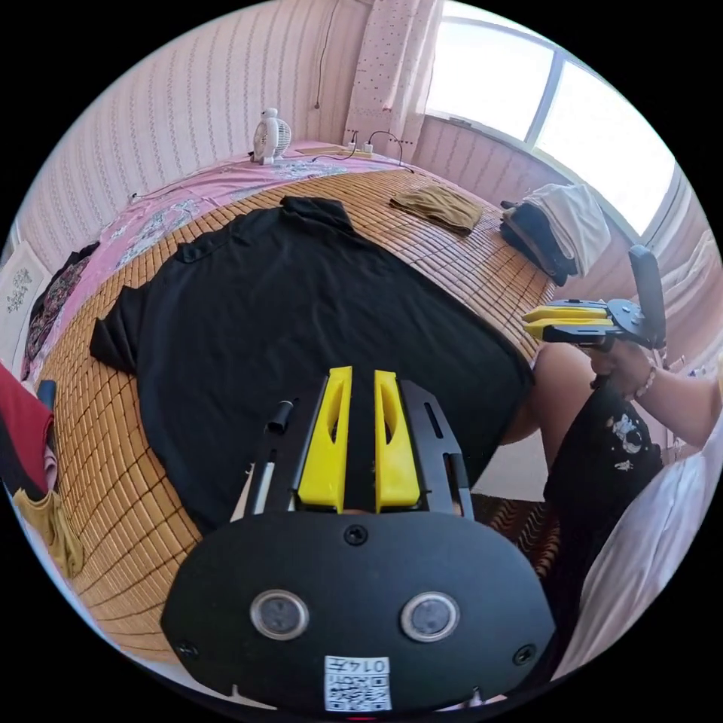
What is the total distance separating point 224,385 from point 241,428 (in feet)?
0.197

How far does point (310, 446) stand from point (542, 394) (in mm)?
408

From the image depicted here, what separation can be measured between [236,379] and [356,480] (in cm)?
17.8

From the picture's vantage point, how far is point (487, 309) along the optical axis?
340mm

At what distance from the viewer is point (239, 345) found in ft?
0.809

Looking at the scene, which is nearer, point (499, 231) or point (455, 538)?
point (455, 538)

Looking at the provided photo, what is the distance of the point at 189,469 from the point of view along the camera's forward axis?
0.168 meters

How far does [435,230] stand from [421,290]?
0.858ft

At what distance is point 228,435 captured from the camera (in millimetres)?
196

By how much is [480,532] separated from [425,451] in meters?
0.035

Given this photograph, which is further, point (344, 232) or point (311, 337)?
point (344, 232)

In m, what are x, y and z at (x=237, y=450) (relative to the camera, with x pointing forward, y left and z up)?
(0.191, 0.136, -0.087)

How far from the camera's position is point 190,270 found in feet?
0.967

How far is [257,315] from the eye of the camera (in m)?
0.270

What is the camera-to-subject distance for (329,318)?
0.917ft

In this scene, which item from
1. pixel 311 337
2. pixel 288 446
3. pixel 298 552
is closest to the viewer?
pixel 298 552

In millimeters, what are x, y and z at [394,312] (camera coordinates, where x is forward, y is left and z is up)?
(296, -42, 80)

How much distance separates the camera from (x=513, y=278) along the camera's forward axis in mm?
413

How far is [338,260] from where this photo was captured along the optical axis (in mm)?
335

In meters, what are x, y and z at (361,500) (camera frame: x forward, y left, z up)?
(0.188, 0.003, -0.132)

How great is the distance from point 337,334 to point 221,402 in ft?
0.545

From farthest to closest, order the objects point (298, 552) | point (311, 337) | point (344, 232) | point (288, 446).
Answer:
point (344, 232), point (311, 337), point (288, 446), point (298, 552)

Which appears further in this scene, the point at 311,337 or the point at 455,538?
the point at 311,337
